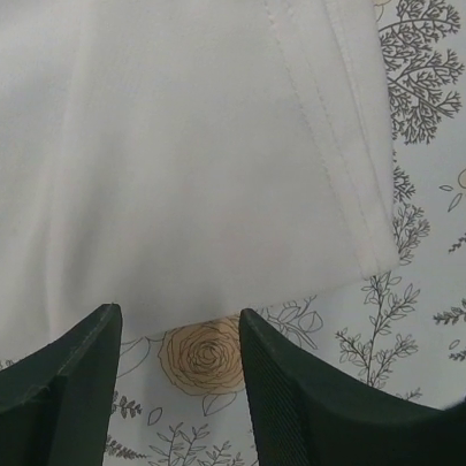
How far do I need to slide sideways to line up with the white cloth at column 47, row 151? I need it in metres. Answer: 0.044 metres left.
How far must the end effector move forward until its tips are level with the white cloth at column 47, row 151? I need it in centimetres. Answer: Approximately 4.5 centimetres.
